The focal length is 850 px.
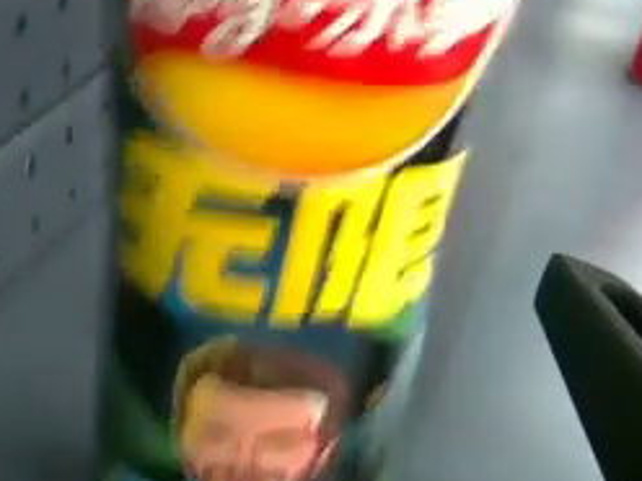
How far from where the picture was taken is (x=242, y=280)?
121mm

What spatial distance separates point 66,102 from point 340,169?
0.219 meters

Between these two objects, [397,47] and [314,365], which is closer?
[397,47]

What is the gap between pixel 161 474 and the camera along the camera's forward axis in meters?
0.144

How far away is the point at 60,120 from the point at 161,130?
206 millimetres

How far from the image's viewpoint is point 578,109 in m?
0.480

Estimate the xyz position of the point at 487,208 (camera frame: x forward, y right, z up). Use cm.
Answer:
(38.6, 6.9, 1.3)

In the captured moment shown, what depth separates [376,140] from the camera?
4.37 inches

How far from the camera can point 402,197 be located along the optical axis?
0.391ft

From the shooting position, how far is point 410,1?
3.98 inches

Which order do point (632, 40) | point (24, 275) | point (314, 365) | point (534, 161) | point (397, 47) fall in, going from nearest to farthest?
point (397, 47) < point (314, 365) < point (24, 275) < point (534, 161) < point (632, 40)

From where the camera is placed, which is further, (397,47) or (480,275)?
(480,275)

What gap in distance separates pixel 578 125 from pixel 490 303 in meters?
0.175

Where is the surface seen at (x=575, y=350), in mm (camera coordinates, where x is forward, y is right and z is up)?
(118, 32, -15)

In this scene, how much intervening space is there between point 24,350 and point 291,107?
19.0 cm

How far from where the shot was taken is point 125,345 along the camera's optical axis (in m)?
0.135

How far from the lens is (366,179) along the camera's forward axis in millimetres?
114

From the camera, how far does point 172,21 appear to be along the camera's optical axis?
4.06 inches

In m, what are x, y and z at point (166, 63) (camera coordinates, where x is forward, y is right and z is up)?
(0.106, -0.020, 0.022)

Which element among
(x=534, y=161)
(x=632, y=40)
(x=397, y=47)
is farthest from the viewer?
(x=632, y=40)

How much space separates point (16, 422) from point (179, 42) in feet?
0.566

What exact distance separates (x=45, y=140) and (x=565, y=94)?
1.000 feet
